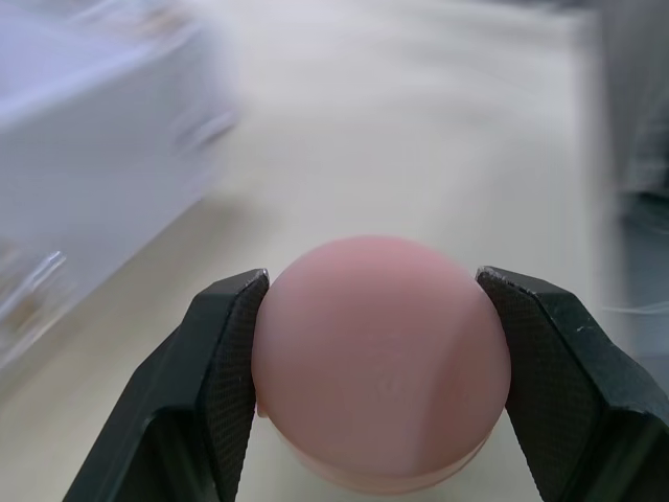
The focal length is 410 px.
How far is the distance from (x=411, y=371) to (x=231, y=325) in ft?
0.11

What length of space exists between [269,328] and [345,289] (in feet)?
0.06

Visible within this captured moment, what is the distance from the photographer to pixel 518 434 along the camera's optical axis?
2.94 inches

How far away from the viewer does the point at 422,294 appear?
8.0 centimetres

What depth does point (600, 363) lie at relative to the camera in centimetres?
5.8

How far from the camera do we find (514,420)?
76mm

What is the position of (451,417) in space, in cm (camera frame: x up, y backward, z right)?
(-2.9, -7.0, 2.1)

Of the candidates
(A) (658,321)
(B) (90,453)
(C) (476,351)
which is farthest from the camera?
(A) (658,321)

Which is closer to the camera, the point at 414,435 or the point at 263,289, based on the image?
the point at 414,435

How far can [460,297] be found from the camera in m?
0.08

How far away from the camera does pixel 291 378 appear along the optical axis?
0.241 feet

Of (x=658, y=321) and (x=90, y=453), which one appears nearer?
(x=90, y=453)

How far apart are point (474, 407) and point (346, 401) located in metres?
0.02

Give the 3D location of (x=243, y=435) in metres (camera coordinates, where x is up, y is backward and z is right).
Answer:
(-0.034, -0.074, -0.015)

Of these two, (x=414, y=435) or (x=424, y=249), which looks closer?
(x=414, y=435)

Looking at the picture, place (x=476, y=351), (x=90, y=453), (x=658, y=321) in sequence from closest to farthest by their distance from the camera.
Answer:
(x=90, y=453) → (x=476, y=351) → (x=658, y=321)

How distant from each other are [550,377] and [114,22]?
24.2cm

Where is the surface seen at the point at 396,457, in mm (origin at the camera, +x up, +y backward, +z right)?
(-34, -67, 11)

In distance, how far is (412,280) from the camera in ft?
0.27

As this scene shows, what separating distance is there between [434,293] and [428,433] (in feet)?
0.08

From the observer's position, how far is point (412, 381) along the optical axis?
7.2cm

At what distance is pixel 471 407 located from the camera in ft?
0.23
